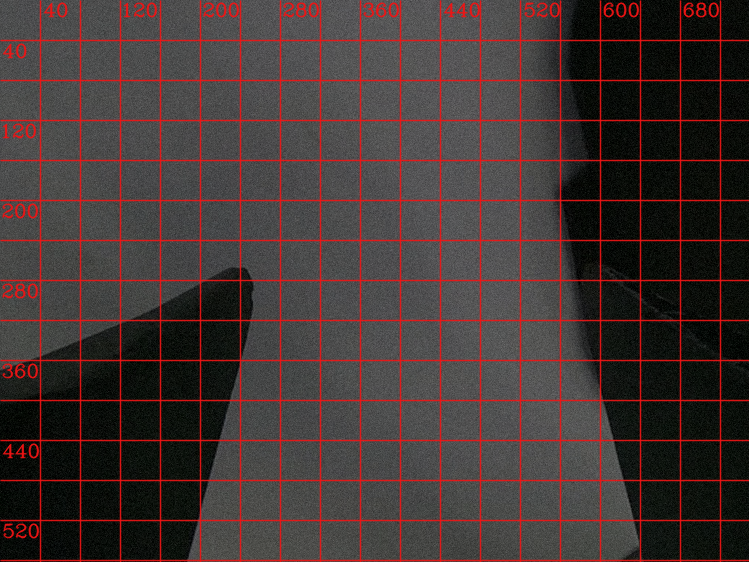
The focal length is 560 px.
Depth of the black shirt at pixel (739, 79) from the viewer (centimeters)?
32.7 cm.
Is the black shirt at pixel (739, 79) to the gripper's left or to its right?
Right.
